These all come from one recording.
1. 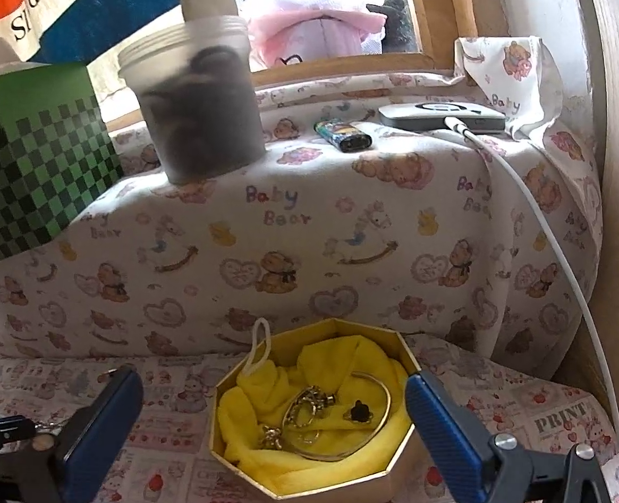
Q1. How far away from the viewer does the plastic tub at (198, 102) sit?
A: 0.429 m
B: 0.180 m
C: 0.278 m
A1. B

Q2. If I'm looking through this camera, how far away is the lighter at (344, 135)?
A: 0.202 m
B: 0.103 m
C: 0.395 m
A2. A

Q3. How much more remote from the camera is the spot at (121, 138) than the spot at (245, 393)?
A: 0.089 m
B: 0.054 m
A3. A

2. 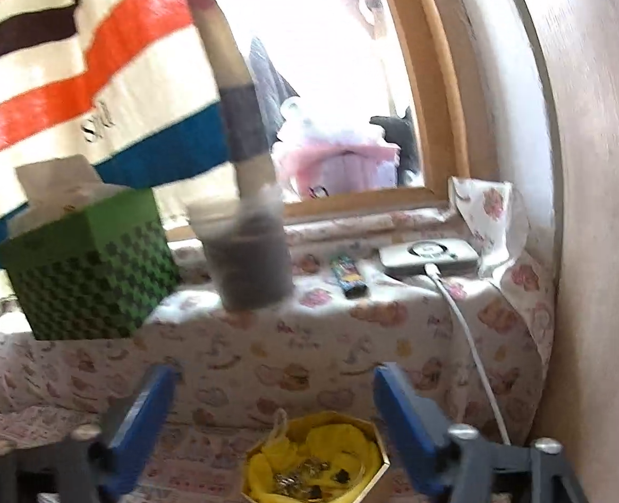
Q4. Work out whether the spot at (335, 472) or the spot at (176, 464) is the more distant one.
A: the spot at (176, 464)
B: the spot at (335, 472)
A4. A

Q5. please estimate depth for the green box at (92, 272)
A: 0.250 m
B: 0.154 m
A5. A

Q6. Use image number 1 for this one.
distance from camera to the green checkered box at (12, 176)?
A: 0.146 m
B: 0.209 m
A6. A

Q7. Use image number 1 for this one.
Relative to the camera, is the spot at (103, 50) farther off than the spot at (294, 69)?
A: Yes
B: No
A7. B

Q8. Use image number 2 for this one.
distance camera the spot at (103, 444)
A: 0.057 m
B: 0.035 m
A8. A

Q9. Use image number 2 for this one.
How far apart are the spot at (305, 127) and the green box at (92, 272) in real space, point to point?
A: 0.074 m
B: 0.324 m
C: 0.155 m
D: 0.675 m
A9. B

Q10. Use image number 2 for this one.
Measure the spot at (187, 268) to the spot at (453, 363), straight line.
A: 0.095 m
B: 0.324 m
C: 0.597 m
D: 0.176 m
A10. B

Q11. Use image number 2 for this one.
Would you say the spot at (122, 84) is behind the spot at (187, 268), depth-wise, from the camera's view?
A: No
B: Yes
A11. A

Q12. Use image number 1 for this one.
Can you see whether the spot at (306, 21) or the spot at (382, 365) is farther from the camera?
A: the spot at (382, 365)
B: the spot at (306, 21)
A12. B

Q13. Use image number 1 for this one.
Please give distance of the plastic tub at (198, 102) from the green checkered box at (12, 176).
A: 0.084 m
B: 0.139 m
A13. B

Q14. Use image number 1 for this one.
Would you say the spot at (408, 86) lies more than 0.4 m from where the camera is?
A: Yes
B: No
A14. B

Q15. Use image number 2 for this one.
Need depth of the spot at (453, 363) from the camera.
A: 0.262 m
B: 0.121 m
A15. A

